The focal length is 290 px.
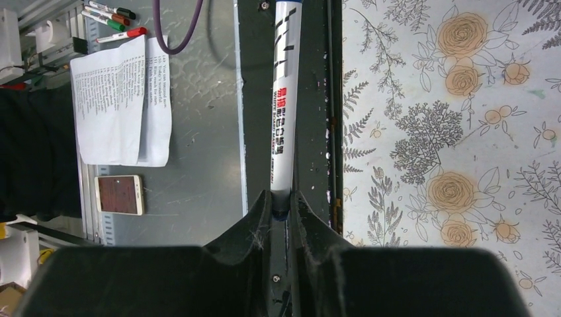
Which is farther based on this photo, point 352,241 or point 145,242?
point 145,242

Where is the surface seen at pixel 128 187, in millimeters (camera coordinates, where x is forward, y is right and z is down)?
(523, -286, 48)

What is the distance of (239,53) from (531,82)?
31.4 cm

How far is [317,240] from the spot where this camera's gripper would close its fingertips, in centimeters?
6.9

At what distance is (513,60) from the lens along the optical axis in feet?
0.80

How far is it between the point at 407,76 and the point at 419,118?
4.4 cm

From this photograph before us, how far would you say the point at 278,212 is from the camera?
0.11 m

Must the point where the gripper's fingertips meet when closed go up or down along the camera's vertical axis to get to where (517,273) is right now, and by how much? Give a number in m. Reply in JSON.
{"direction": "down", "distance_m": 0.082}

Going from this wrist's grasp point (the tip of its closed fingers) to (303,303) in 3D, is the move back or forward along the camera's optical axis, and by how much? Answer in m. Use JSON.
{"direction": "back", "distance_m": 0.094}

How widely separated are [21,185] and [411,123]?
3.211ft

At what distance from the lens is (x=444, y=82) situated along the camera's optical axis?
0.890 feet

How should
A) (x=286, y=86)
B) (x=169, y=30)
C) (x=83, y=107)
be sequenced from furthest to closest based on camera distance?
(x=83, y=107) → (x=169, y=30) → (x=286, y=86)

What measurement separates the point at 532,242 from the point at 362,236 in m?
0.15

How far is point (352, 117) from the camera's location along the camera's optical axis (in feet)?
1.04

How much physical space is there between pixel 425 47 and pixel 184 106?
1.105ft

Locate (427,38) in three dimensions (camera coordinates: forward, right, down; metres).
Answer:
(0.275, 0.140, -0.120)

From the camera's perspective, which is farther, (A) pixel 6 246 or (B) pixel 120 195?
(A) pixel 6 246

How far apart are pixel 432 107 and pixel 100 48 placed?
589 millimetres

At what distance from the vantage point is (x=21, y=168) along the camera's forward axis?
0.77 metres

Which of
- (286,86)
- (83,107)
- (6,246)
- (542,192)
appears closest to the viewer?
(286,86)

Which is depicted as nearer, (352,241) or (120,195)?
(352,241)

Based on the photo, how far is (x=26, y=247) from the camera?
2.280ft

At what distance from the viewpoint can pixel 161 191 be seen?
487 mm

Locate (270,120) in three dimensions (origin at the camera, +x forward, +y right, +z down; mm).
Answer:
(367, -17, -53)

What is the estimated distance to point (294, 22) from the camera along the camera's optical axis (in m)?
0.11

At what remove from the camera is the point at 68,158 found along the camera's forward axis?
776 millimetres

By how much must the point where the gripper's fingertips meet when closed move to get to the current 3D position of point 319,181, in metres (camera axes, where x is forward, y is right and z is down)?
(0.193, 0.044, 0.005)
